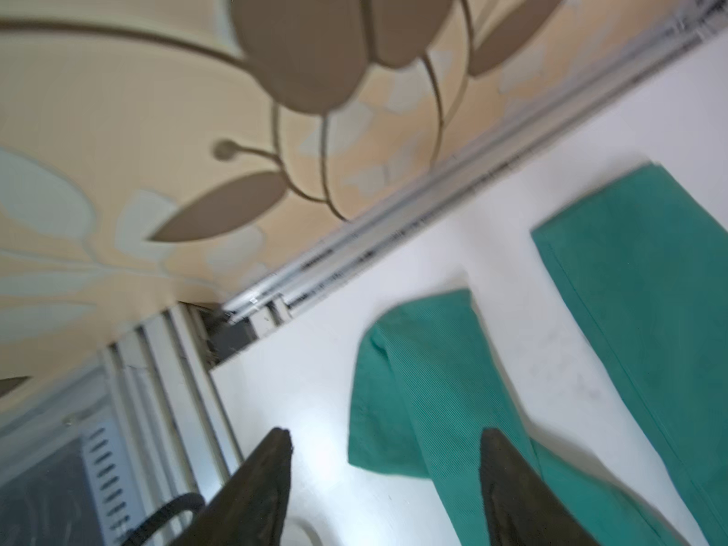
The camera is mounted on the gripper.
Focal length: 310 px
Query: i need the depth for the point at <66, 287>
Result: 239 mm.
Query: Any idea how far the point at <66, 287> is from the point at <689, 320>?
Result: 508 mm.
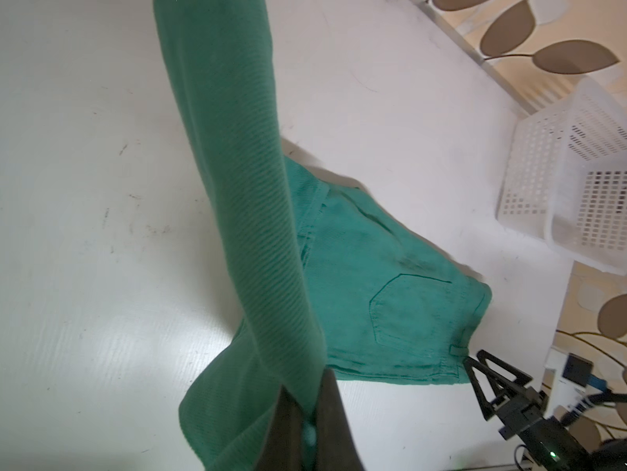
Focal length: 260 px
Query: i need the depth for the point at <177, 387>
Result: 309 mm.
Query: Any idea how far the point at <417, 324> is from the point at <149, 155>?
Result: 450 mm.
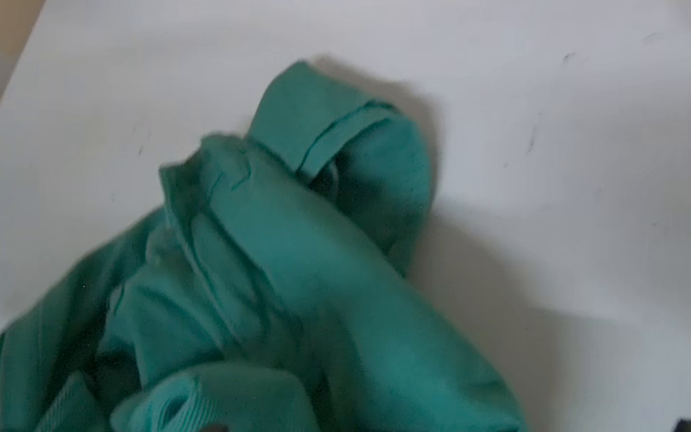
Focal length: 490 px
Query: i need the depth for the point at <555, 212>
Result: 227 mm.
Query: Any idea how far the point at <542, 61> is from the point at <608, 298>?
Result: 127 mm.
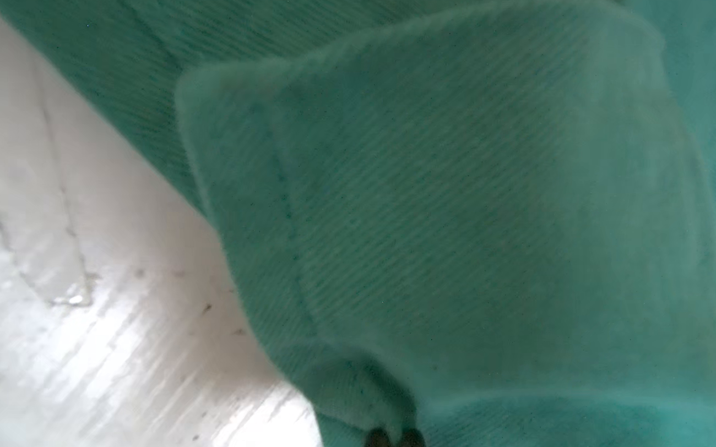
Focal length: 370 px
Query: i need the depth for the point at <214, 11>
Result: 74 mm.
Query: Any idea how far the point at <66, 102> is from the point at <121, 349>?
Result: 48 mm.
